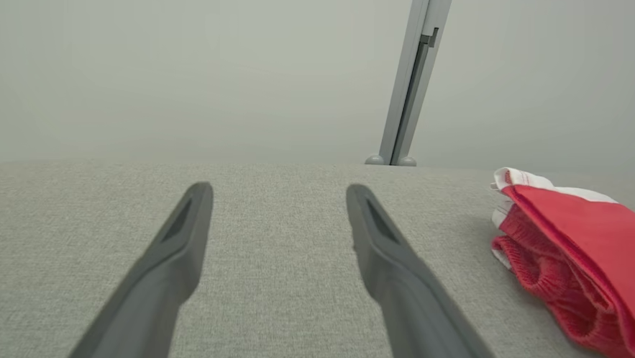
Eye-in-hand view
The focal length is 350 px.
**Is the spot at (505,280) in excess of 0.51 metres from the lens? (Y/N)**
N

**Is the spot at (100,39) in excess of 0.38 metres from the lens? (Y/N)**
Y

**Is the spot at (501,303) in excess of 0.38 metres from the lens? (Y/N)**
N

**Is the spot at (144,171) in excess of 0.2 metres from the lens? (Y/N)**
Y

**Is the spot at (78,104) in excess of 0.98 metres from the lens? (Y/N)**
N

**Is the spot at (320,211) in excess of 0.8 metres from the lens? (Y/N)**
N

